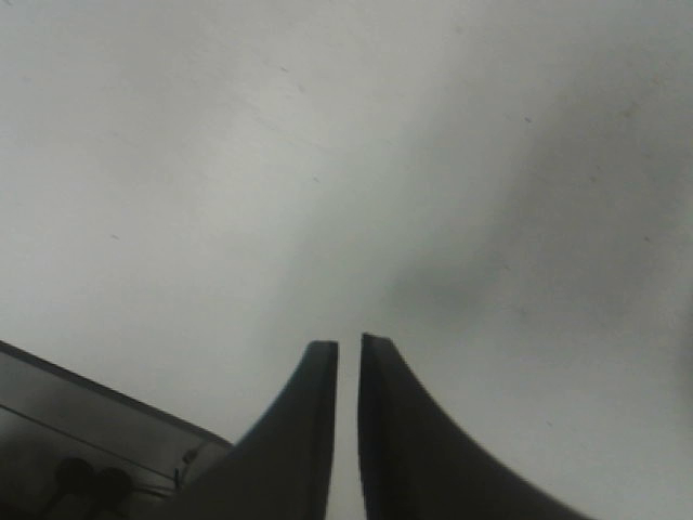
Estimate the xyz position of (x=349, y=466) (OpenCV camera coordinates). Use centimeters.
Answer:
(0.1, 8.7, 20.7)

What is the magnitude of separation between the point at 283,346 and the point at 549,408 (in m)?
0.098

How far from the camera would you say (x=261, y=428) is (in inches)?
3.19

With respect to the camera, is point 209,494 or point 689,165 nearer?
point 209,494

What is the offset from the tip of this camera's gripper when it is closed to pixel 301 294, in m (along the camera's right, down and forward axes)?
(-0.016, -0.012, 0.074)

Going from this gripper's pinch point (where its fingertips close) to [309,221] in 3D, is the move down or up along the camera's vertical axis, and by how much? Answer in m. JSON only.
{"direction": "up", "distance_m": 0.037}

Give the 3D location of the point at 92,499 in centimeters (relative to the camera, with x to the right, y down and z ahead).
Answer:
(-10.3, 10.6, 22.2)

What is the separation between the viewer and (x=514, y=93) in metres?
0.174

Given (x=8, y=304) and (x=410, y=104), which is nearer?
(x=410, y=104)

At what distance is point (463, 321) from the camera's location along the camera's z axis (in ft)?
0.626

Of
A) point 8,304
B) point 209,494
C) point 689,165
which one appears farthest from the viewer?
point 8,304

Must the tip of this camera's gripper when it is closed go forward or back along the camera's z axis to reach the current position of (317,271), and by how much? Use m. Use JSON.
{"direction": "forward", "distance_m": 0.071}

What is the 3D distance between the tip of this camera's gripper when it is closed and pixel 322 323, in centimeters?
7.6

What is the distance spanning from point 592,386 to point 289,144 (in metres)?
0.135

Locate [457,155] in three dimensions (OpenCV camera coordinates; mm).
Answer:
(37, -28, 179)

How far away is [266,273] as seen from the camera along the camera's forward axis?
0.194m

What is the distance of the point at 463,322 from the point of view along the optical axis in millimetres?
191

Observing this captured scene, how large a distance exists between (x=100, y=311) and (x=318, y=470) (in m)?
0.158

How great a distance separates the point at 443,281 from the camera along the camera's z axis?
0.188 m

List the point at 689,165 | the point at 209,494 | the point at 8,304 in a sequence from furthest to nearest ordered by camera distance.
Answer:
1. the point at 8,304
2. the point at 689,165
3. the point at 209,494

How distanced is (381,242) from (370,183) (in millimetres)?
21

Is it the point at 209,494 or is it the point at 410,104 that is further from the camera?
the point at 410,104

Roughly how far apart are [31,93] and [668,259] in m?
0.222

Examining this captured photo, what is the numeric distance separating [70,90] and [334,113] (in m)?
0.090

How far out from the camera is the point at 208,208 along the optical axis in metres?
0.190

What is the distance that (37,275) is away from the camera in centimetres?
20.2

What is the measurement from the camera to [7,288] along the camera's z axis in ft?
0.671
